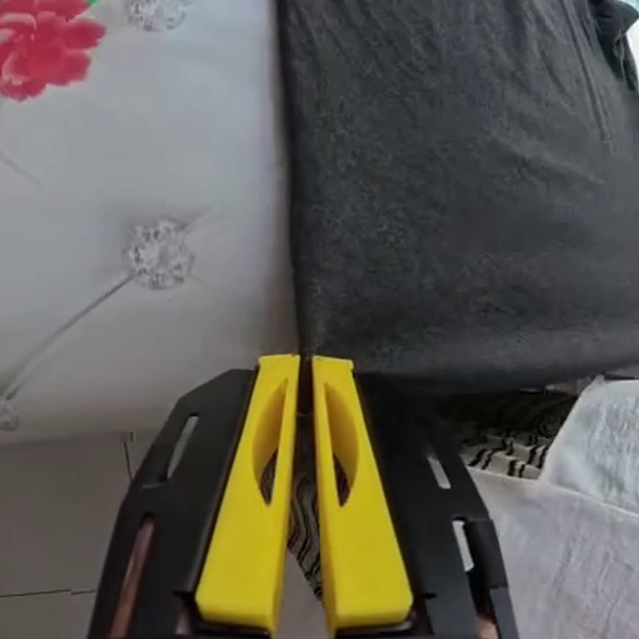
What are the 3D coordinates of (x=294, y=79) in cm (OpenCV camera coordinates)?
(-1.4, -14.2, 22.5)

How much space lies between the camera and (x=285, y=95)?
22.4cm

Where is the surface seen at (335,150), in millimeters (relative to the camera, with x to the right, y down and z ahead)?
(9, -98, 233)

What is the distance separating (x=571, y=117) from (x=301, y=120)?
327mm

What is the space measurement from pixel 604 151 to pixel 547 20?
166 millimetres

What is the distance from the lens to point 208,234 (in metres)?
0.20

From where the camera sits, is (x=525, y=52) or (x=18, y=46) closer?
(x=18, y=46)

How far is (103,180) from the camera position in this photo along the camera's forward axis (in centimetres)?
17.9

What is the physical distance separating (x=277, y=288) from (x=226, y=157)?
7.4 centimetres

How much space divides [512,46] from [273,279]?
0.34m

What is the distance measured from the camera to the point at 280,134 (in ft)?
0.73

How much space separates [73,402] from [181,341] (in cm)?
6.0

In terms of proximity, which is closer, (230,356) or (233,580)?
(233,580)

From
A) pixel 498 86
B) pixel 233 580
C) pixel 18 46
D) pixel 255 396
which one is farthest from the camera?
pixel 498 86

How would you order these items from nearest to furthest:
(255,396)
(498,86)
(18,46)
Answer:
(255,396) < (18,46) < (498,86)

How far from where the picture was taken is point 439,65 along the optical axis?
0.28 m

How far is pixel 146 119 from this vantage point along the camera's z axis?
0.619ft

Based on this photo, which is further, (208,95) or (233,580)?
(208,95)

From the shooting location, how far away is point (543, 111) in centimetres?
34.1

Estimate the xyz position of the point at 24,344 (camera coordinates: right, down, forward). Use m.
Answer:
(-0.136, 0.009, 0.164)

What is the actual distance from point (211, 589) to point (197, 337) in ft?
0.49

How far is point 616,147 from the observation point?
42.1 cm

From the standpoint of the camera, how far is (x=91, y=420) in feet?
0.59
